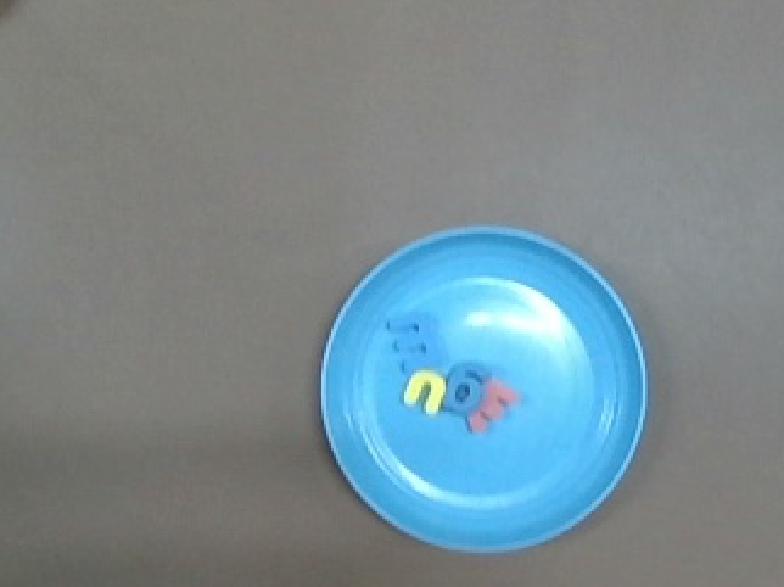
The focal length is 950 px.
Find the true width of the sky blue plate. Answer in centimeters.
=> It's about 19.6 cm across.
i need the depth for the sky blue plate
Answer in centimeters.
=> Approximately 58.9 cm.
